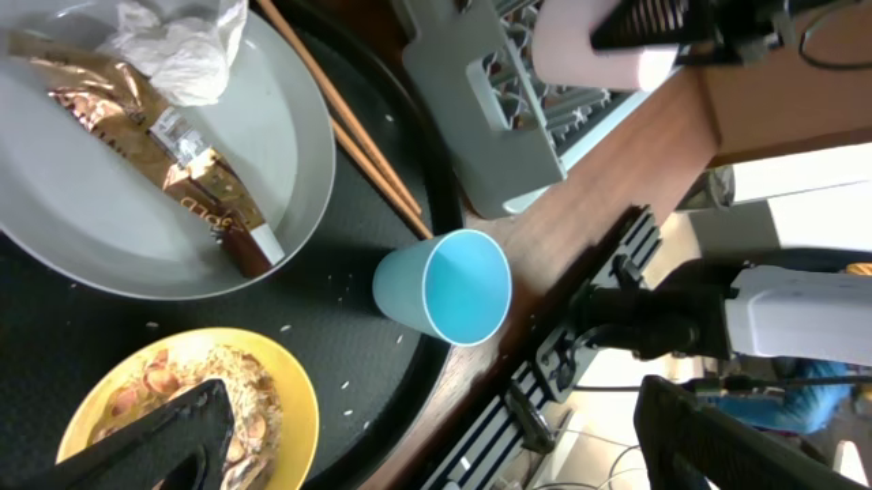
> Which of the gold-brown wrapper or the blue cup survives longer if the picture is cropped downward from its top?
the blue cup
> Suppose the frame were flipped horizontally; would the blue cup then be leftward of the white tissue?
yes
> If the picture were rotated 90 degrees clockwise, would the blue cup appear above or below the gold-brown wrapper?
below
> After a pan to centre the gold-brown wrapper that goes twice as far as needed, on which side of centre does the gold-brown wrapper end up, right or left?
right
> Viewed upside down, would the gold-brown wrapper look higher in the photo than the blue cup?
no
